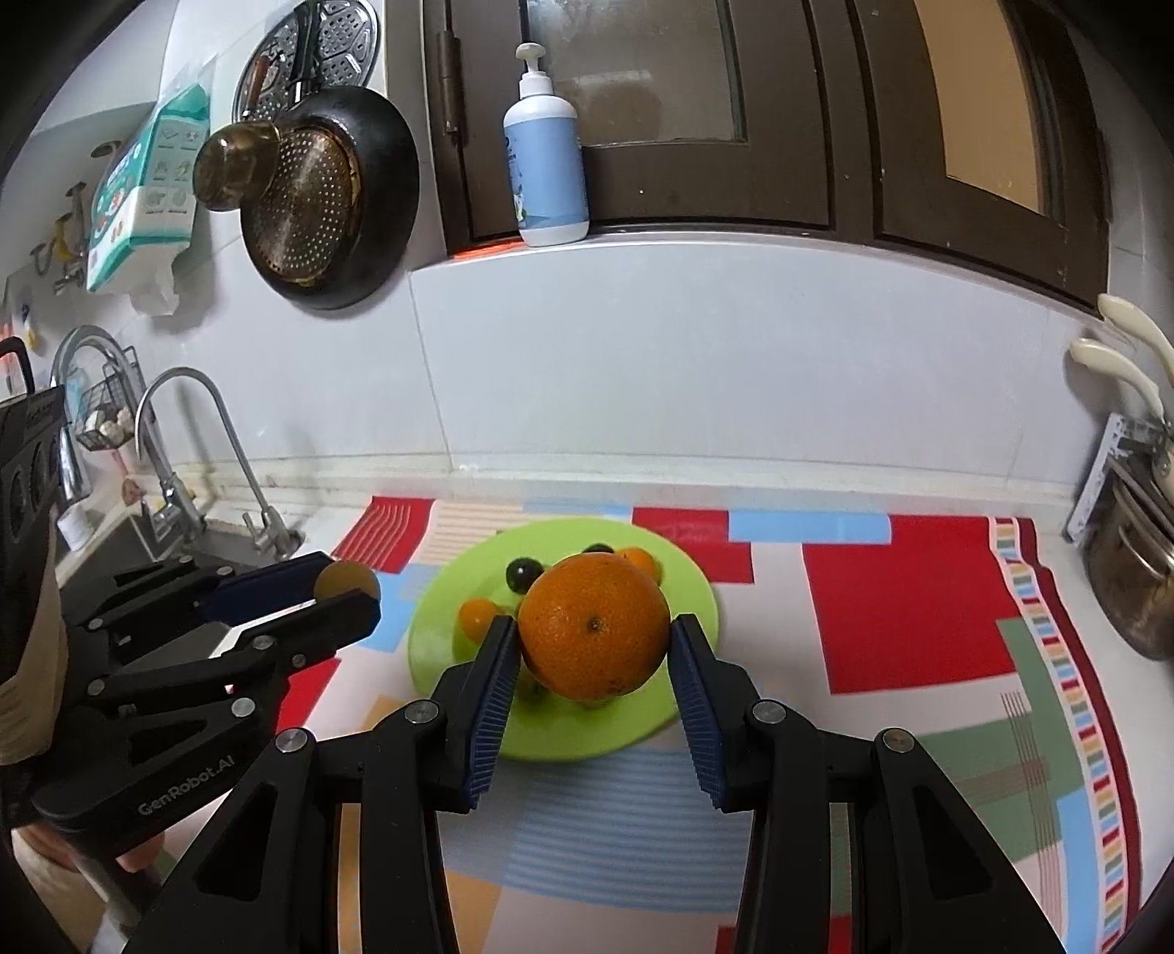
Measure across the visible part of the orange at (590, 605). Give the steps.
Actual size: about 3.8 cm
Edges: (581, 553), (608, 698)
Apparent size = sqrt((608 - 581)^2 + (698 - 553)^2) = 147 px
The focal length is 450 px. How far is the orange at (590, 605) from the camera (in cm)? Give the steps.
Depth = focal length * actual size / apparent size = 450 * 3.8 / 147 = 11.6 cm
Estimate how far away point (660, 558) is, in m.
0.347
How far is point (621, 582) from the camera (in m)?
0.112
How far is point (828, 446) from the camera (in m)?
0.356
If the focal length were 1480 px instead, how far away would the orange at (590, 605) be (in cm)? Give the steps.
Depth = focal length * actual size / apparent size = 1480 * 3.8 / 147 = 38.3 cm
